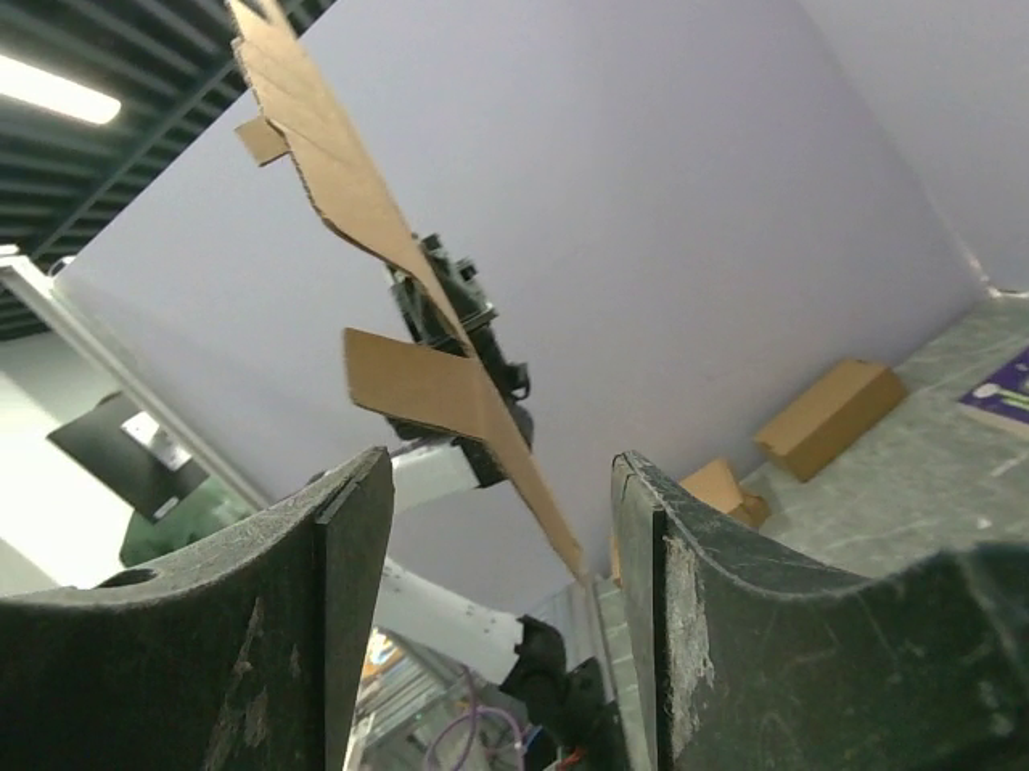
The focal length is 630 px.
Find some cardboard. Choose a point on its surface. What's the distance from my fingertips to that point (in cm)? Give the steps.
Where the fingertips would meet: at (513, 452), depth ≈ 14.9 cm
Cardboard: at (856, 394), depth ≈ 82.9 cm
Ahead = object depth − fingertip depth = 82.9 − 14.9 = 68.0 cm
Right of the fingertips ≈ 43.8 cm
Down from the fingertips ≈ 0.1 cm
Total distance = √(ahead² + right² + down²) = √(68.0² + 43.8² + 0.1²) = 80.9 cm
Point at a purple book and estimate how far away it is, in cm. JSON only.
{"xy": [999, 400], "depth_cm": 69.3}
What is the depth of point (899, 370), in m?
0.893
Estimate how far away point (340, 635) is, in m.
0.107
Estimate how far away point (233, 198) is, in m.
0.864
